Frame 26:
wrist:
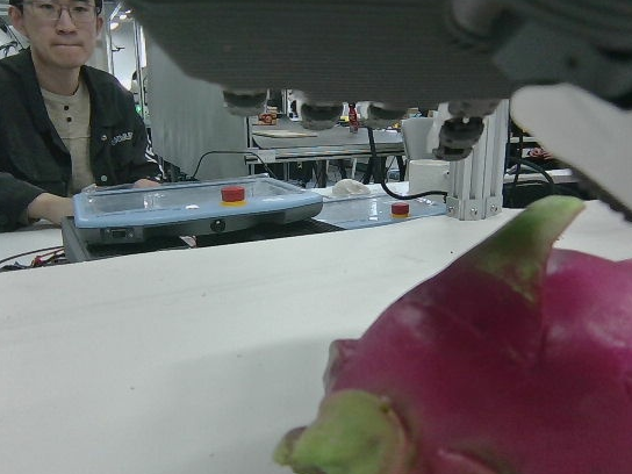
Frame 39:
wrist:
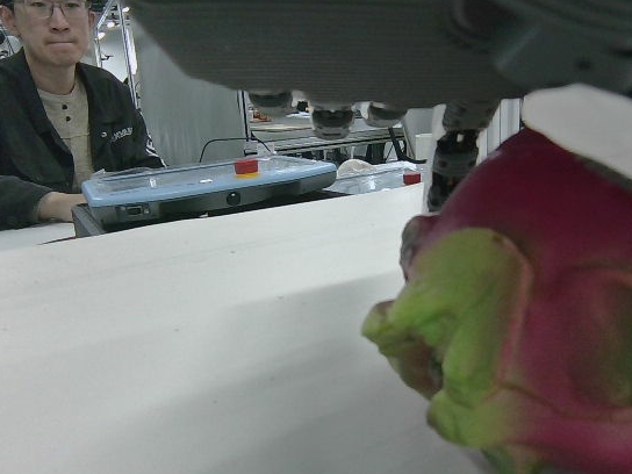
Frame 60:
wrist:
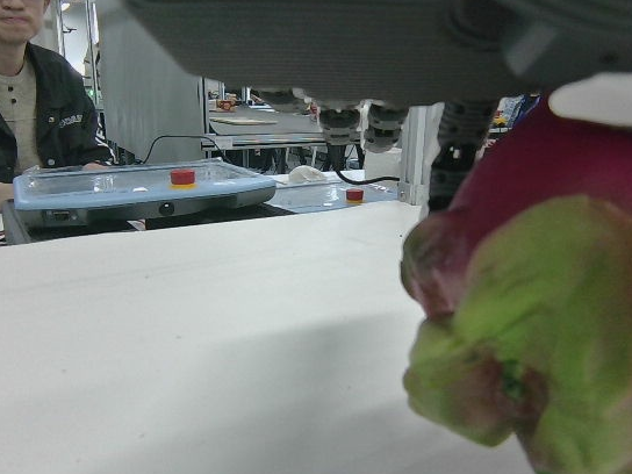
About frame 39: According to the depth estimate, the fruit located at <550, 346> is 110 millimeters from the camera.
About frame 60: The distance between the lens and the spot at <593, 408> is 90 millimeters.
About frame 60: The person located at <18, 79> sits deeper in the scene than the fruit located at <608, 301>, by 1109 millimeters.
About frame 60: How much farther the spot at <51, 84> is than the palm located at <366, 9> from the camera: 1168 millimeters.
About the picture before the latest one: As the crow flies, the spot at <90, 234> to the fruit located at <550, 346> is 551 millimeters.
